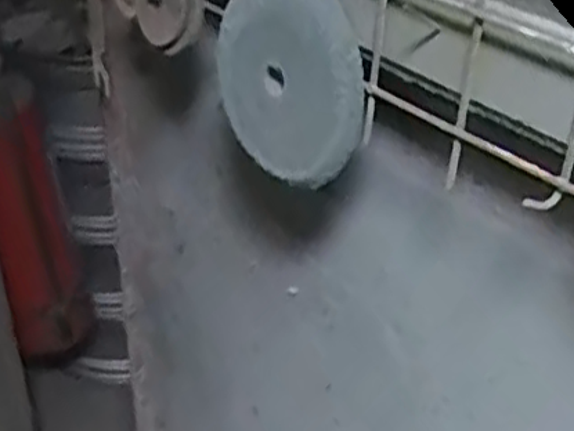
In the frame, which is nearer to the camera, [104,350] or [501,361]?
[501,361]

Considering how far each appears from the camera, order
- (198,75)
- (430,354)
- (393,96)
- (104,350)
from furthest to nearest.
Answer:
(104,350) → (198,75) → (430,354) → (393,96)

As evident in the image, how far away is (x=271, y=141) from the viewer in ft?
1.427

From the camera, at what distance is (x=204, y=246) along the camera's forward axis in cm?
66.4

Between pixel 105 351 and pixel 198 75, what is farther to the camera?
pixel 105 351

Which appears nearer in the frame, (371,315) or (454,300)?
(454,300)

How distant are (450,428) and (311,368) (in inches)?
4.80

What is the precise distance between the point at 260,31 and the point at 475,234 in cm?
15.6

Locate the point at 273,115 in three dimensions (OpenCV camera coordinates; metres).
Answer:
(-0.007, -0.052, 0.426)

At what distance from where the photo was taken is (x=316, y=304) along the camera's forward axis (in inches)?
22.01

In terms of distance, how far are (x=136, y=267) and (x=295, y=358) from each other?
20.3cm

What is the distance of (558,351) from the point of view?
0.424 metres

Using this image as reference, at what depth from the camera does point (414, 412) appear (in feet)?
1.715

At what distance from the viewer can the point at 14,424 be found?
4.835 ft

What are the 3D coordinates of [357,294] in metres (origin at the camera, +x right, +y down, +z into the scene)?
(0.046, 0.051, 0.526)

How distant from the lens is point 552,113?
31.7 centimetres

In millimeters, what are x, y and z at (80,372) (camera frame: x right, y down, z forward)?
(-434, 331, 1735)

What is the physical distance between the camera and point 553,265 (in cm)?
40.3

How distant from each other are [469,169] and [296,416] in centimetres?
29.8

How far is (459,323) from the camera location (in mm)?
469

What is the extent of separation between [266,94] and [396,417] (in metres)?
0.242

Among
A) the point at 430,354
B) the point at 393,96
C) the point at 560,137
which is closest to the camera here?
the point at 560,137

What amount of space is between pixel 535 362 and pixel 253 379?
292 millimetres
